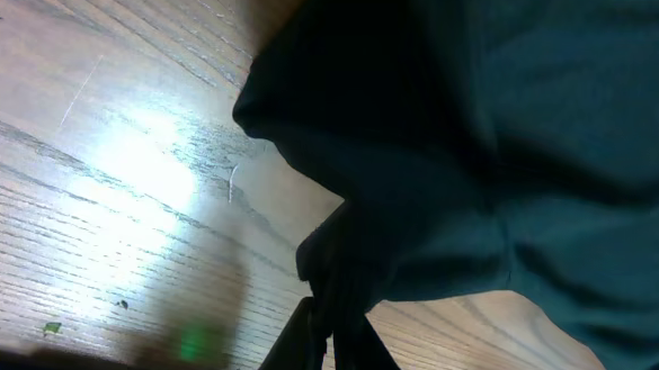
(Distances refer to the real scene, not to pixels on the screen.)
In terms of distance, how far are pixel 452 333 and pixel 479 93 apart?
0.20 meters

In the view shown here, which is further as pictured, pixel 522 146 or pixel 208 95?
pixel 522 146

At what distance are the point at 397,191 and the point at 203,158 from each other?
0.405 feet

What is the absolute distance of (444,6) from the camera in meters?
0.20

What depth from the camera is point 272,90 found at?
0.650 feet

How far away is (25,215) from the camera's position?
0.19 meters

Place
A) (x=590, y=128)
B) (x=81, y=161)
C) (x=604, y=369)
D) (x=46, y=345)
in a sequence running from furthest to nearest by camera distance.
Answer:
1. (x=604, y=369)
2. (x=590, y=128)
3. (x=46, y=345)
4. (x=81, y=161)

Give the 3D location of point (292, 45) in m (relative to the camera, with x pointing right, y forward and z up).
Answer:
(-0.020, 0.193, 0.074)

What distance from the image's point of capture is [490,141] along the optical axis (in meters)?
0.25

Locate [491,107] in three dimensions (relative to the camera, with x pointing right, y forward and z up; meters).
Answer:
(0.106, 0.239, 0.051)

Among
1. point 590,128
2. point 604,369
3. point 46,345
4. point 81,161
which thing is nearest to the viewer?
point 81,161

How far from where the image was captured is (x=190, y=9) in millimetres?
175

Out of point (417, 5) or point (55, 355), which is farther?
point (55, 355)

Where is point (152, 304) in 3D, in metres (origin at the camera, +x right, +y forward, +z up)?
(-0.112, 0.230, -0.076)

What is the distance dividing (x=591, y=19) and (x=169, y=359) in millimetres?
355

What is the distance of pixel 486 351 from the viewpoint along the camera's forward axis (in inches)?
12.91

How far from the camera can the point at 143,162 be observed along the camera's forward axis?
0.20 meters

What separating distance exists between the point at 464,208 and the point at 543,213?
0.07 meters

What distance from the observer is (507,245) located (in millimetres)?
281

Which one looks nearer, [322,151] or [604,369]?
[322,151]

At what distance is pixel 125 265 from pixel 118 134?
0.08 metres

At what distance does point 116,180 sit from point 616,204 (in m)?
0.36

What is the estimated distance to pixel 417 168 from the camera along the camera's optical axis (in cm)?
23.9
